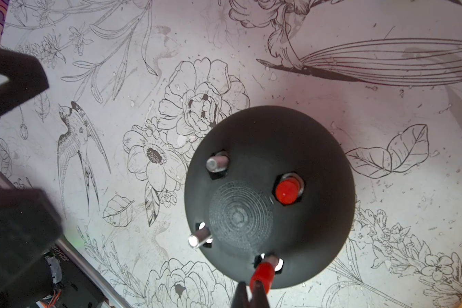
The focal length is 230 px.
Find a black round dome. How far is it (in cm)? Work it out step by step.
Position in the image: (273, 141)
Edge pixels: (186, 178), (353, 213)
Size in pixels = sqrt((353 - 186)^2 + (213 - 178)^2) = 171 px
Real size: about 9.9 cm
Depth = focal length * real size / size in pixels = 230 * 9.9 / 171 = 13.3 cm
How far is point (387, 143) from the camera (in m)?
0.20
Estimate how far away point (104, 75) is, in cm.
29.1
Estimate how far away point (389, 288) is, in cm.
20.6
